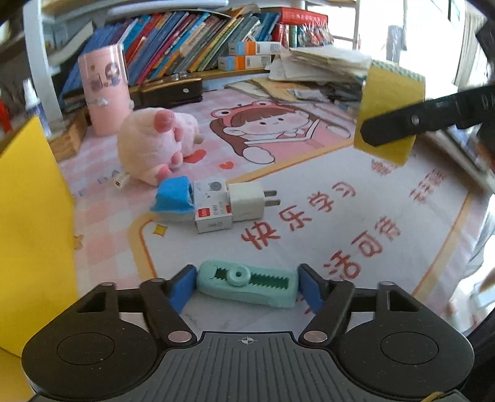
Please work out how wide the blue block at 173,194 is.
31 mm
